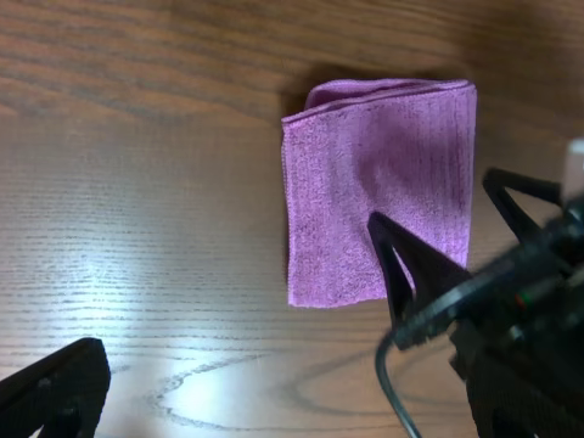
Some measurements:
(1) What's the additional depth of the spot at <134, 31> compared with the spot at <488, 377>?
Solution: 156 mm
(2) Tell me the distance from the camera to the spot at <257, 112>.
Solution: 275 mm
(3) What is the depth value of the spot at <315, 68>?
Solution: 278 mm
(4) Camera distance of the spot at <0, 254>?
Solution: 255 mm
(5) How far off is the spot at <257, 112> from the spot at <361, 248>?
Solution: 125 mm
(6) What's the depth to the spot at <184, 240>?
Solution: 284 mm
(7) Please report the distance between the lens and the spot at <361, 248>.
Solution: 296 mm
